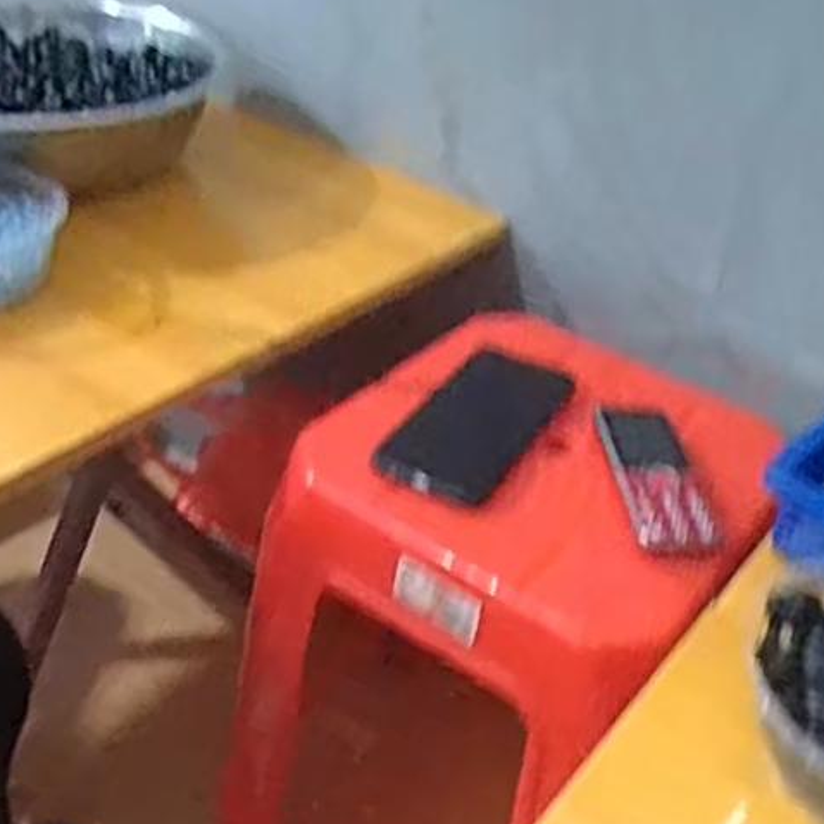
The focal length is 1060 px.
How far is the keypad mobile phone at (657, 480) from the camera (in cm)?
65.9
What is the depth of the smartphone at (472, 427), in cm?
68.2
